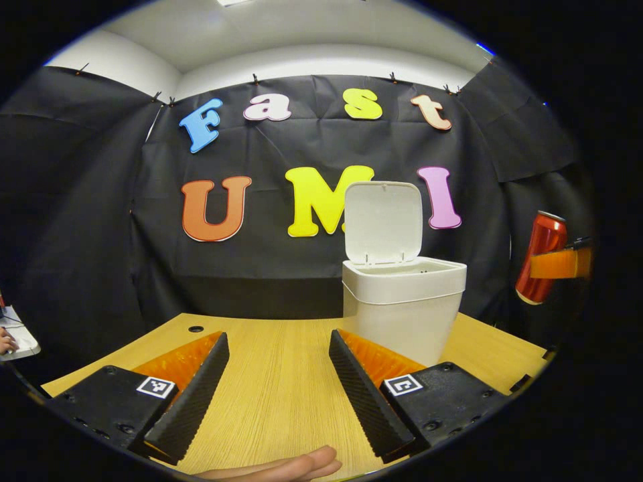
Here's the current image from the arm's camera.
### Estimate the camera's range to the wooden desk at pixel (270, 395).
12.0 inches.

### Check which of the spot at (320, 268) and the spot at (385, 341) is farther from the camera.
The spot at (320, 268).

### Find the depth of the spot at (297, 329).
24.2 inches.

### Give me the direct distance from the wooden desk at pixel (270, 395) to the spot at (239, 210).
25.5 inches.

